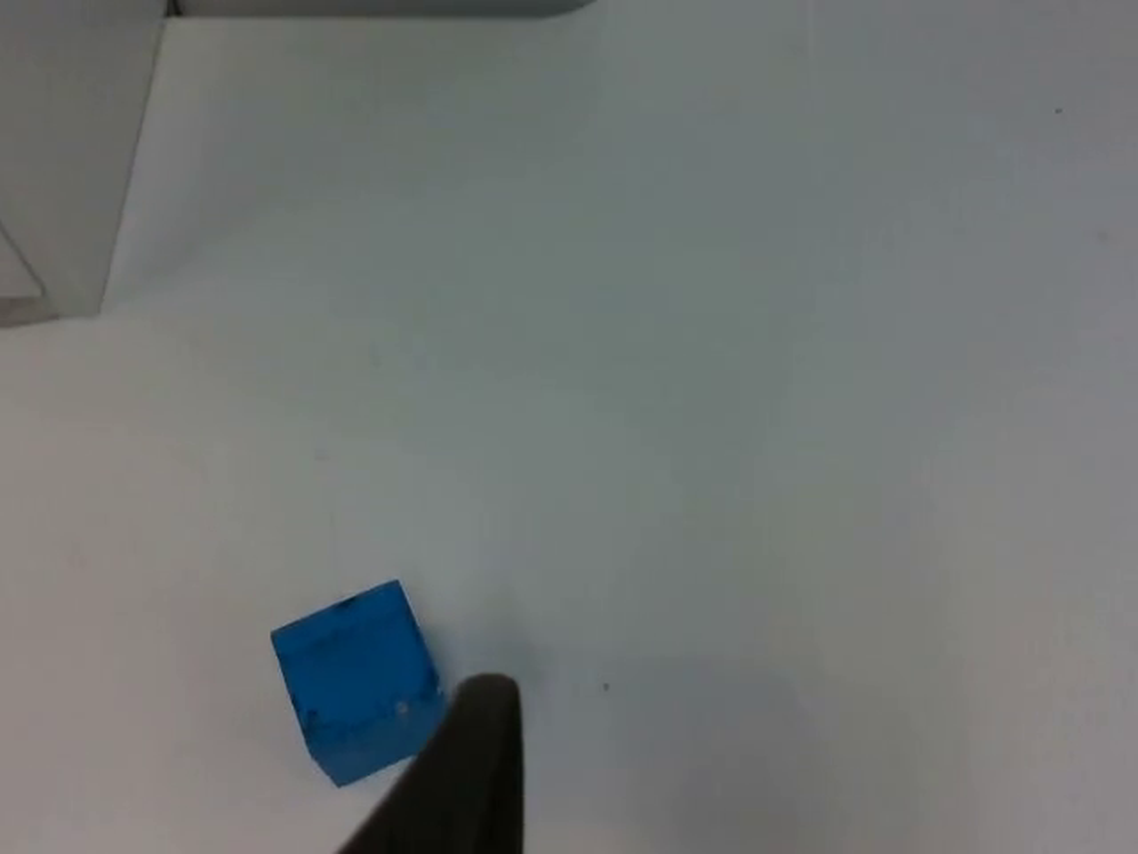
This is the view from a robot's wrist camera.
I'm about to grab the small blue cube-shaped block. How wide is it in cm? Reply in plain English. The breadth of the small blue cube-shaped block is about 5.0 centimetres.
